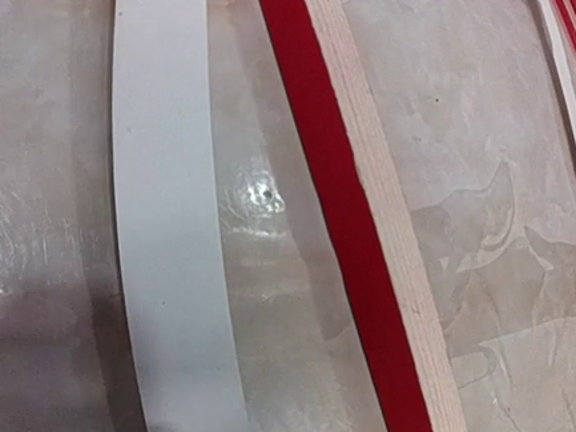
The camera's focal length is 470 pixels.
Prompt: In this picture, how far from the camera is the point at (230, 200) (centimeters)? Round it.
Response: 13 centimeters

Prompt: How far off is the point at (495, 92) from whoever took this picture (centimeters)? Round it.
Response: 22 centimeters

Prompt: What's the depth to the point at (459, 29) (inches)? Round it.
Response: 8 inches

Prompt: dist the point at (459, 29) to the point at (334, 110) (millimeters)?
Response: 127 millimeters

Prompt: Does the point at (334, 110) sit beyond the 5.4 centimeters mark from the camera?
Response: Yep

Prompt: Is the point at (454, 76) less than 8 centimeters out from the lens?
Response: Nope

